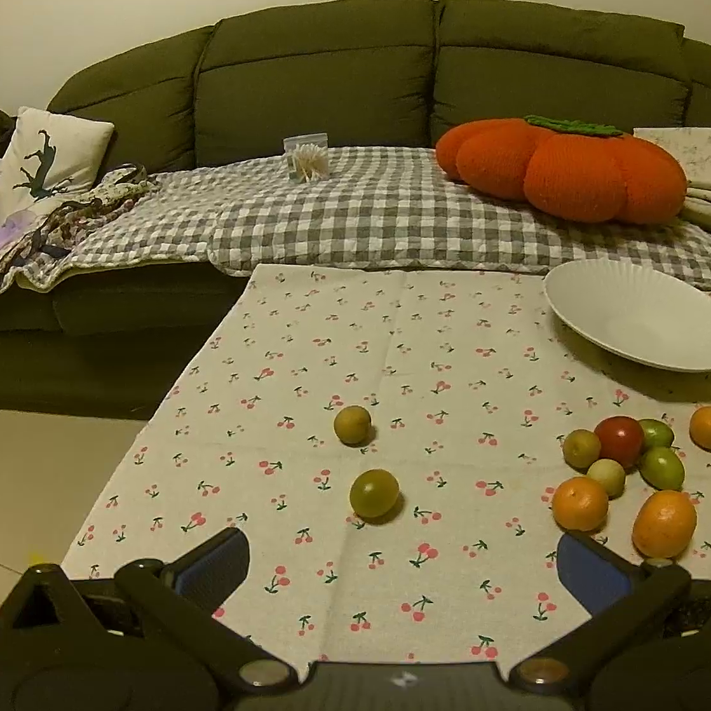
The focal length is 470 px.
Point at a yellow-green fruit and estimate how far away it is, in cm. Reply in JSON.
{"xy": [351, 423], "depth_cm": 33.3}
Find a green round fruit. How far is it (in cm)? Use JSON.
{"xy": [375, 489], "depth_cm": 28.5}
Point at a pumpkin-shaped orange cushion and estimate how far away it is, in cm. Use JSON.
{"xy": [576, 176], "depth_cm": 47.9}
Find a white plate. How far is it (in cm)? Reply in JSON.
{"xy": [636, 311], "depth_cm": 46.8}
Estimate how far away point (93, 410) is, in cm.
82.8
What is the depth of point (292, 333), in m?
0.452
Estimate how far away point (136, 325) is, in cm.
64.0
